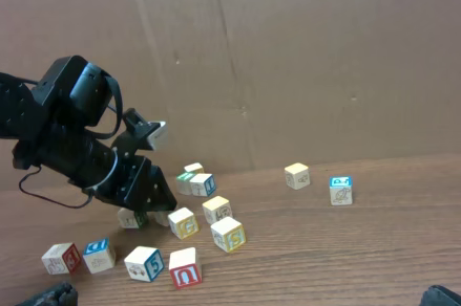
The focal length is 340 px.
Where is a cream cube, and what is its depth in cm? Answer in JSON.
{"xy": [226, 228], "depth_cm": 42.7}
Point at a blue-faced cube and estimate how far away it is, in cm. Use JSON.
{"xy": [340, 182], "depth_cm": 48.0}
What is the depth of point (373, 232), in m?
0.416
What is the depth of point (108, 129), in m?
0.665
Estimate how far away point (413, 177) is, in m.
0.521
